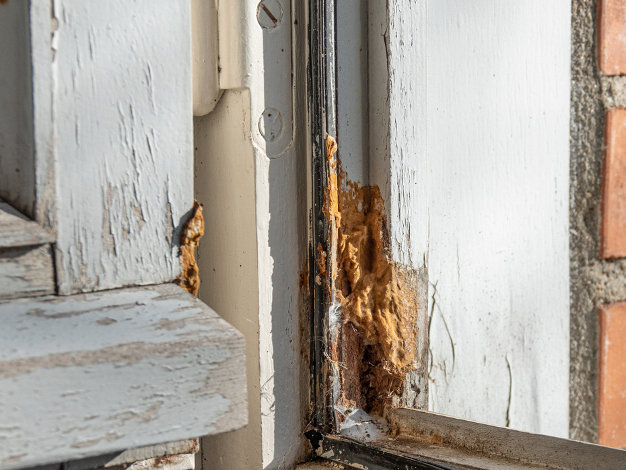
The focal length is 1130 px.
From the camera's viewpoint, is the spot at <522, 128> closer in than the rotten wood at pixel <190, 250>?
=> no
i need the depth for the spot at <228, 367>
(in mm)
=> 489 mm
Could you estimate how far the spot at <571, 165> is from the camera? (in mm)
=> 732 mm
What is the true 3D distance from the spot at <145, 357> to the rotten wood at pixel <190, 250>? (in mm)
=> 77 mm
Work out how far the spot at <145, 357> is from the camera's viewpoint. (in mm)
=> 471 mm
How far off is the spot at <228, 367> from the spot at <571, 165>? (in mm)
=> 335 mm
